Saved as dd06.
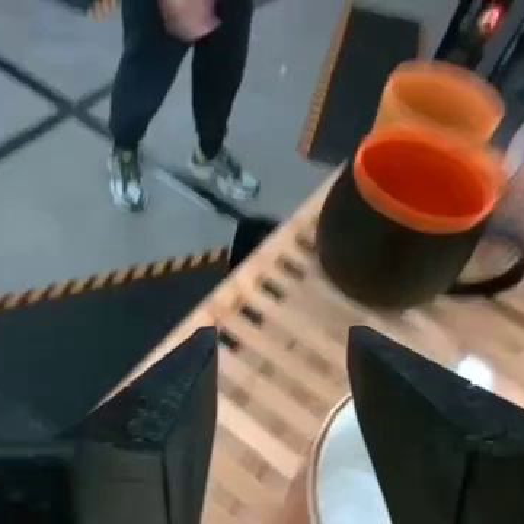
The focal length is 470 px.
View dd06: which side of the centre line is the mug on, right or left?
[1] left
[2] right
[2]
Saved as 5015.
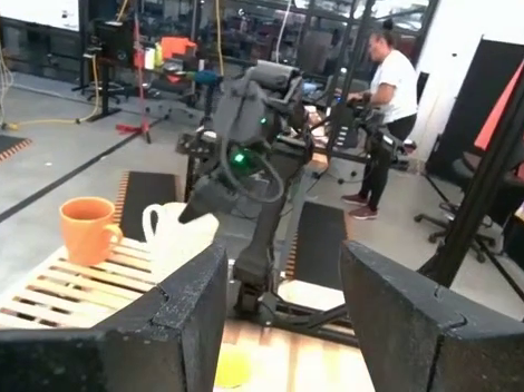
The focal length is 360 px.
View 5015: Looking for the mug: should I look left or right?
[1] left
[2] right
[1]
